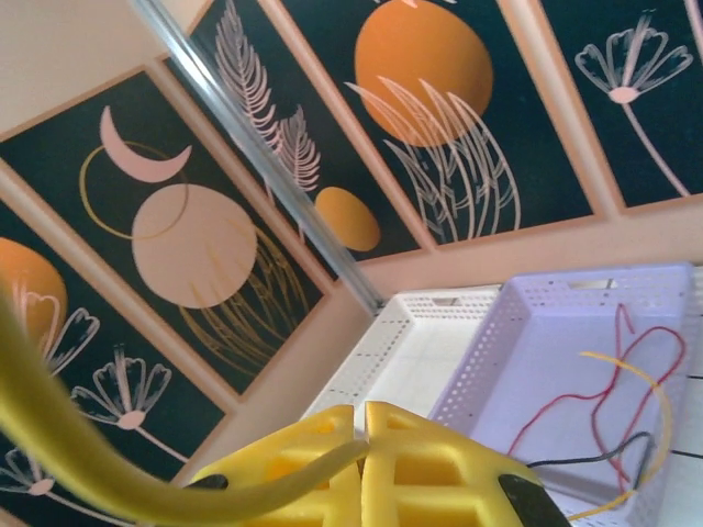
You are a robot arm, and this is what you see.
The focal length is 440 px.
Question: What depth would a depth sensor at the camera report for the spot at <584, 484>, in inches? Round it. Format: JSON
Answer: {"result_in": 19}

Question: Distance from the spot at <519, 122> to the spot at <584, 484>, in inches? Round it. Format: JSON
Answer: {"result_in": 19}

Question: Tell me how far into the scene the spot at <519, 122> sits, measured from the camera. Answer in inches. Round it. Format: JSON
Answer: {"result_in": 25}

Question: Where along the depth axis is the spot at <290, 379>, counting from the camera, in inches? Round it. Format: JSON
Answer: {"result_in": 38}

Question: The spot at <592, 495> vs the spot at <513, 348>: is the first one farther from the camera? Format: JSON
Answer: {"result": false}

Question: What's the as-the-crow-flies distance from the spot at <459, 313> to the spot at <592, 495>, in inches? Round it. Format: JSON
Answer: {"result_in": 15}

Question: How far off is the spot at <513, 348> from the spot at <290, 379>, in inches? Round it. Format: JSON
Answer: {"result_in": 20}

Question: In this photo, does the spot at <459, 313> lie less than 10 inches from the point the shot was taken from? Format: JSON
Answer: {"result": false}

